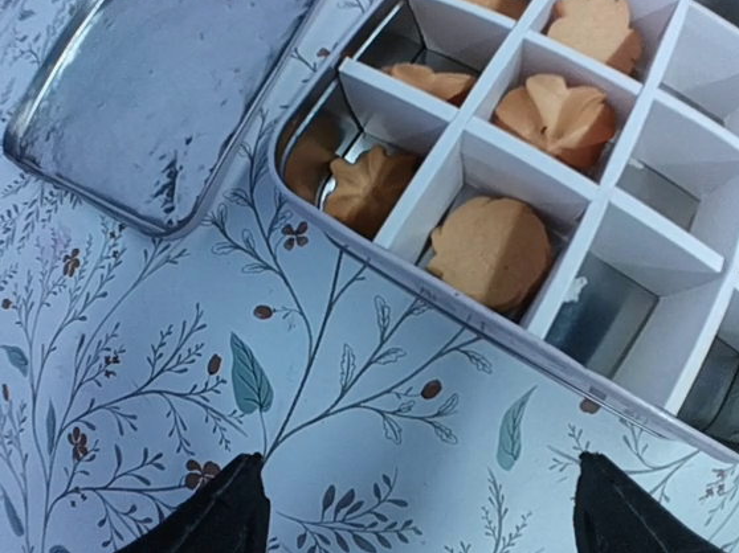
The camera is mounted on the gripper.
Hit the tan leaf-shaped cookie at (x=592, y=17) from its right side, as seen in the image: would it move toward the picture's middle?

Yes

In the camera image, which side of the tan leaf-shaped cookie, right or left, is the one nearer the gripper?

Left

